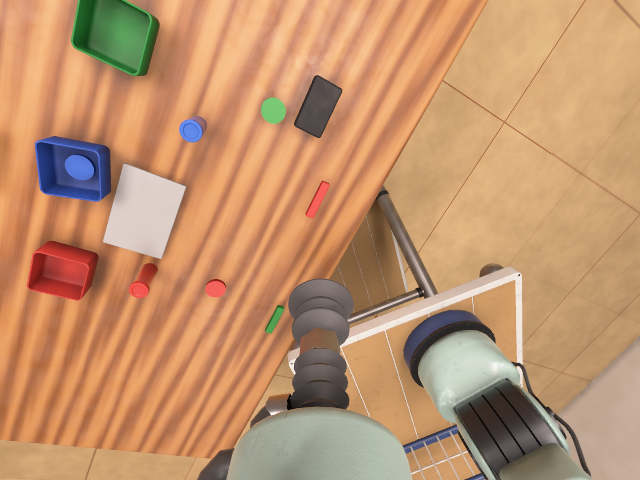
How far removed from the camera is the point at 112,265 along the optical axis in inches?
25.92

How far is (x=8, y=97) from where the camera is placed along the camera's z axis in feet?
1.656

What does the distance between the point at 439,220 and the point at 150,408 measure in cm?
146.2

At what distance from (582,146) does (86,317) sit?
2.171m

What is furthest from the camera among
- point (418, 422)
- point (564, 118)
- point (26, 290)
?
point (564, 118)

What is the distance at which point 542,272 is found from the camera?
1985mm

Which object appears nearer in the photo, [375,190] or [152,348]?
[375,190]

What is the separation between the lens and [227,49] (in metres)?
0.530

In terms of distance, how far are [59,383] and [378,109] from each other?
95.7 cm

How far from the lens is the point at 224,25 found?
0.515 m

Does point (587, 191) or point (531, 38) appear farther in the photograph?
point (587, 191)

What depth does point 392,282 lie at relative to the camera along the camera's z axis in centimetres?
161.8

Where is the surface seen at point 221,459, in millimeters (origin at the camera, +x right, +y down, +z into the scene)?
(-24, 53, 77)

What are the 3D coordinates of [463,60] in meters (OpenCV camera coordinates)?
(0.601, -0.752, 1.339)

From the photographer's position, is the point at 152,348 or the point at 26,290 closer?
the point at 26,290

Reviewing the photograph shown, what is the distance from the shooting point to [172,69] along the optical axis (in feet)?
1.732

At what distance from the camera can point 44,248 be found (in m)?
0.584

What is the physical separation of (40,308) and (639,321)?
349.0 centimetres

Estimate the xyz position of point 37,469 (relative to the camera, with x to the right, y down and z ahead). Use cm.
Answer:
(-171.2, 139.1, 193.8)

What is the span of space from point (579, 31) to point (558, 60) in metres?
0.126

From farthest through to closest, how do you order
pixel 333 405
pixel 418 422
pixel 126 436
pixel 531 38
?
pixel 531 38
pixel 126 436
pixel 418 422
pixel 333 405

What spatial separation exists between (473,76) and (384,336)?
4.240 feet

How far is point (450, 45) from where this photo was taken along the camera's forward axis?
1.937 ft
